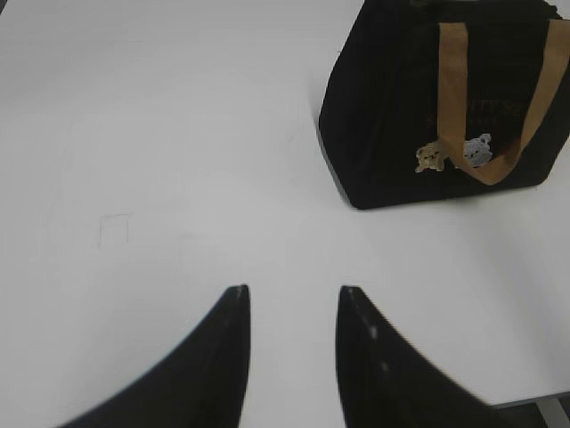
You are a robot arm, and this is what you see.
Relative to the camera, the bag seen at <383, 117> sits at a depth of 40 centimeters.
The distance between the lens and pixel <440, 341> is 38 centimeters.
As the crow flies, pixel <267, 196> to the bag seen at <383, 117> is 16 centimeters.
